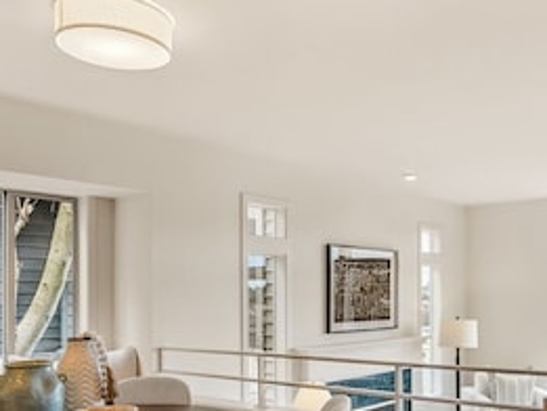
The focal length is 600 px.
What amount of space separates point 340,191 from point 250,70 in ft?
8.36

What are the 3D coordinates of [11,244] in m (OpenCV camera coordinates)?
(-1.62, 0.28, 4.23)

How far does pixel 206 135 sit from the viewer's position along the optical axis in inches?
168

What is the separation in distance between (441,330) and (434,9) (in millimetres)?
4621

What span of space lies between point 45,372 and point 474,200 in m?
5.27

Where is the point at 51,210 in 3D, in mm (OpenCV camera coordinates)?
(-1440, 67, 4432)

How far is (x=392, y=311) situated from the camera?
5.80 metres

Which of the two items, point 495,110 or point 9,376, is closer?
point 9,376

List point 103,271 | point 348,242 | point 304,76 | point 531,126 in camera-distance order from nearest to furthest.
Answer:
point 304,76 < point 531,126 < point 103,271 < point 348,242

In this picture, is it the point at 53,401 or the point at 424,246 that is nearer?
the point at 53,401

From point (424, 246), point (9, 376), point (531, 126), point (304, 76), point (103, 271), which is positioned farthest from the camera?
point (424, 246)

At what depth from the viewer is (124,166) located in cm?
410

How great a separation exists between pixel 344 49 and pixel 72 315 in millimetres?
2774

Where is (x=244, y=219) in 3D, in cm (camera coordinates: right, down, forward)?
(-19, 12, 466)

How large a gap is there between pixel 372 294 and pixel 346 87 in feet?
9.43

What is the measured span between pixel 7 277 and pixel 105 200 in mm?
789

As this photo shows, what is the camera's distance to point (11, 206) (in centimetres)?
427

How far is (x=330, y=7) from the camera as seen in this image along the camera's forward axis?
234cm

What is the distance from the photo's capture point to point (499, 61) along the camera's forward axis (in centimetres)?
272

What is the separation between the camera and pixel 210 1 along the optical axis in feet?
7.78

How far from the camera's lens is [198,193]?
4455 millimetres

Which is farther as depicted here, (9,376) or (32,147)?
(32,147)

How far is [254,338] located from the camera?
4702 millimetres
